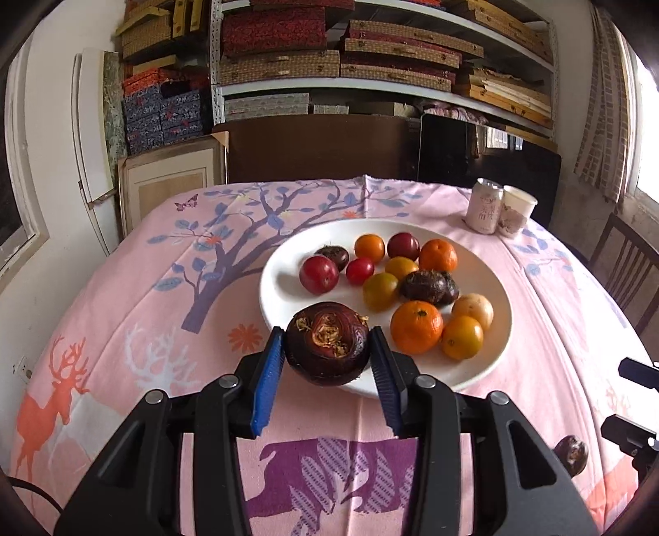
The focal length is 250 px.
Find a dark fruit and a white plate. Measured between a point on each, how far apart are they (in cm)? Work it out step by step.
Dark fruit: pixel (325, 343), depth: about 10.7 cm
White plate: pixel (282, 295), depth: about 24.0 cm
Offset in the image plane: about 4.2 cm
Depth offset = 24.0 - 10.7 = 13.3 cm
Total distance = sqrt(offset in the image plane^2 + depth offset^2) = sqrt(4.2^2 + 13.3^2) = 13.9 cm
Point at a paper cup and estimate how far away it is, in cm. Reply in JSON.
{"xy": [520, 203], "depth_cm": 33.3}
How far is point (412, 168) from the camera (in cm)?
105.3
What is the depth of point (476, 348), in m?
0.17
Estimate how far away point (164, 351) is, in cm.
19.5
